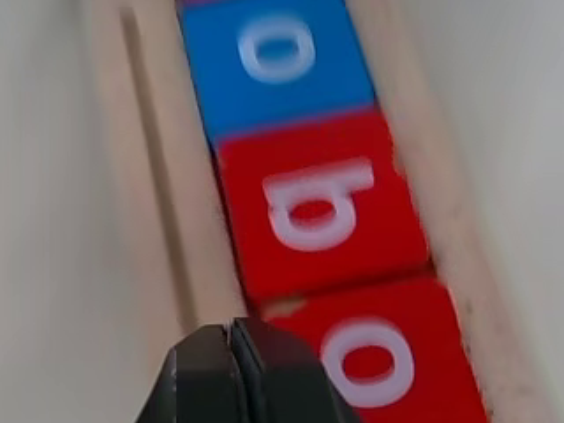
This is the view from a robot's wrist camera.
1. Does the spot at pixel column 406, row 326 appear closer to the camera than the spot at pixel column 374, row 43 in this picture? Return JSON.
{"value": true}
2. How far is the spot at pixel column 185, row 346 from me, looking through this camera (inches)? Return JSON.
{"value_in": 3.5}
3. dist the spot at pixel column 406, row 326 to the spot at pixel column 293, row 228 (inches)? Return JSON.
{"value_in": 0.9}
4. How far away does the spot at pixel column 337, row 314 sit from the point where this was shot (inches)? Return JSON.
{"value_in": 4.4}
5. Report the point-to-point distance between the spot at pixel column 150, row 284 and the spot at pixel column 337, row 314. In inches, please. Return JSON.
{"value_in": 1.3}
